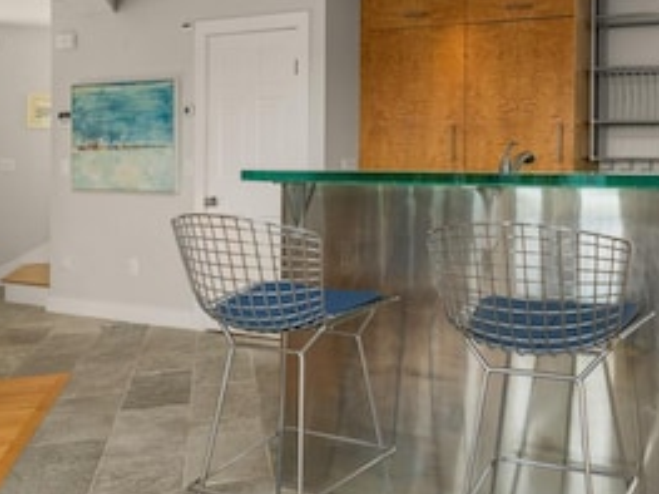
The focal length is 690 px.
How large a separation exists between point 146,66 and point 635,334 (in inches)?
184

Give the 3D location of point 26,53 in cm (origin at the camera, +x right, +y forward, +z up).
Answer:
(-295, 758, 199)

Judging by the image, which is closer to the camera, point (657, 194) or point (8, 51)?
point (657, 194)

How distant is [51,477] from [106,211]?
322cm

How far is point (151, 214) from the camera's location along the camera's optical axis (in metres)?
5.76

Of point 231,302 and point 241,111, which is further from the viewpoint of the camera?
point 241,111

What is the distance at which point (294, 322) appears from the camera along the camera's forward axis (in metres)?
2.07

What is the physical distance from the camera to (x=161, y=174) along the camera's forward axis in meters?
5.67

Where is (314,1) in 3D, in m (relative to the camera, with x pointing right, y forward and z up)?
(-0.08, 4.76, 1.72)

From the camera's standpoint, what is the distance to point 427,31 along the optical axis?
4753mm

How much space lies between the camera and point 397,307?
246cm

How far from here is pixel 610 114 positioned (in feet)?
15.2

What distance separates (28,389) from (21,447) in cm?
91

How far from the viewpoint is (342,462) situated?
2.66 metres

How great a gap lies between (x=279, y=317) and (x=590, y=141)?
330 centimetres

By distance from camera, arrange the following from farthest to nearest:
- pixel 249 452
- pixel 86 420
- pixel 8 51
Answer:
pixel 8 51 > pixel 86 420 > pixel 249 452

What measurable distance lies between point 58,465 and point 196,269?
1.40 meters

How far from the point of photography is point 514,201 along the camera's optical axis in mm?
2150

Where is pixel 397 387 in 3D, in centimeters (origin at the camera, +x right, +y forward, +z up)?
(26, 248, -48)

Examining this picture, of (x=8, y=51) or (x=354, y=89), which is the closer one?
(x=354, y=89)

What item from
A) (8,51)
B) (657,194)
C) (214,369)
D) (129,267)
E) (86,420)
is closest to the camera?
(657,194)

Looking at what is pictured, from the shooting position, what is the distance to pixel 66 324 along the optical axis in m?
5.89

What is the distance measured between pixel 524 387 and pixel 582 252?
51 centimetres
